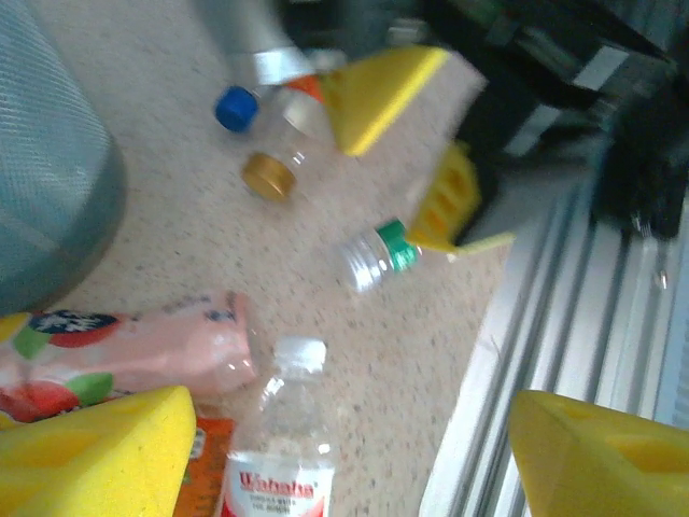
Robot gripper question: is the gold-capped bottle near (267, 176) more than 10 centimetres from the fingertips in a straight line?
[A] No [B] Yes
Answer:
B
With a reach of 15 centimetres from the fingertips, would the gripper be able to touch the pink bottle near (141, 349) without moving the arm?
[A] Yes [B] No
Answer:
B
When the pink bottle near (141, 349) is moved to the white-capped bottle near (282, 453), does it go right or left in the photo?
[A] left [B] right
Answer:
B
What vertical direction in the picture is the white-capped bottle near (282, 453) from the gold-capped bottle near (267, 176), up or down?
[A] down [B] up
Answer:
A
